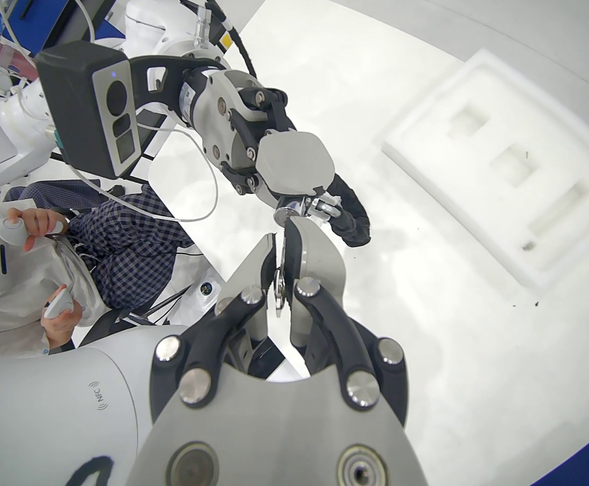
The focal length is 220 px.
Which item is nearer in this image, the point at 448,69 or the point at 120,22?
the point at 448,69

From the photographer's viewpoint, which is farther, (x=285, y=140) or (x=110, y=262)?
(x=110, y=262)

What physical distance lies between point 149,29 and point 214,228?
0.370 metres

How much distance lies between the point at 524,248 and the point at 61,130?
491 mm

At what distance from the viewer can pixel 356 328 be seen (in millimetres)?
77

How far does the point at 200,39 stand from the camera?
0.171m

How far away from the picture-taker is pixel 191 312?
0.841m

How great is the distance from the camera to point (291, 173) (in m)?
0.137

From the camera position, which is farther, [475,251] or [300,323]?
[475,251]

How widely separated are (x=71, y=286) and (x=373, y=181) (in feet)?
2.862

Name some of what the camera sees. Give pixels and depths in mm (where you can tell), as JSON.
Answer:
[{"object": "key", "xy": [278, 295]}, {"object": "white foam tray", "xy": [428, 133], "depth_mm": 335}]

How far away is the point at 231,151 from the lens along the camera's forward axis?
0.168 m

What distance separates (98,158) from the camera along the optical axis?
120mm

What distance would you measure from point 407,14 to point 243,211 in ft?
4.256

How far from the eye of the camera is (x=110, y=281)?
2.154ft

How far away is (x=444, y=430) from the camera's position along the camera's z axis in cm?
34.9

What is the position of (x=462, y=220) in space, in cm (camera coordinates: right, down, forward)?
(24.8, -3.2, 32.5)

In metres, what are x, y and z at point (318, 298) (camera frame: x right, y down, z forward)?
(0.008, 0.021, 0.083)
